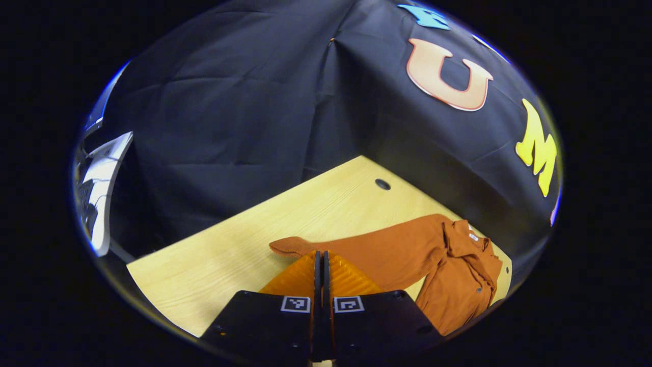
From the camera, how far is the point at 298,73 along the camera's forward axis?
395 millimetres

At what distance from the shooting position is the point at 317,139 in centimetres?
56.6

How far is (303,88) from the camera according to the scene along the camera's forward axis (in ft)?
1.437

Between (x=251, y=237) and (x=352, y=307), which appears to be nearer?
(x=352, y=307)

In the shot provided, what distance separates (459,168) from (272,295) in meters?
0.541

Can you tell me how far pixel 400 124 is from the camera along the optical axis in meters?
0.423

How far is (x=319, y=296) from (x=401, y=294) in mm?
44

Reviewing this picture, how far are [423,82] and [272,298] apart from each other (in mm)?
568

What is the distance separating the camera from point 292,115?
1.588 feet

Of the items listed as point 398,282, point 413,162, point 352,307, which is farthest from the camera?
point 413,162

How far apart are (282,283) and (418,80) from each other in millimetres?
564

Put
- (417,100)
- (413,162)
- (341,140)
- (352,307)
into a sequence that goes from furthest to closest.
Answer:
1. (341,140)
2. (413,162)
3. (417,100)
4. (352,307)

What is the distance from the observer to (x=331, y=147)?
0.587 metres

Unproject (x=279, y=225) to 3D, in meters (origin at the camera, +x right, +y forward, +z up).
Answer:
(-0.068, 0.231, -0.066)

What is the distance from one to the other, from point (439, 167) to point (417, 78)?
31.8cm

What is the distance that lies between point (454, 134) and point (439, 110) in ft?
0.287

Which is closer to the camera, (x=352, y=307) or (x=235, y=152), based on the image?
(x=352, y=307)

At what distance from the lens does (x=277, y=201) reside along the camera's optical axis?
0.272 meters

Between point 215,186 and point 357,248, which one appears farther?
point 215,186

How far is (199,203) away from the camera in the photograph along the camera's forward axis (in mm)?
524

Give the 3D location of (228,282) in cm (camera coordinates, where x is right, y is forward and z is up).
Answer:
(-11.2, 13.4, -12.7)

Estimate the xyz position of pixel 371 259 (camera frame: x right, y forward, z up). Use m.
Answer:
(0.069, 0.214, -0.123)

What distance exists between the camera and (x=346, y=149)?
0.583 metres
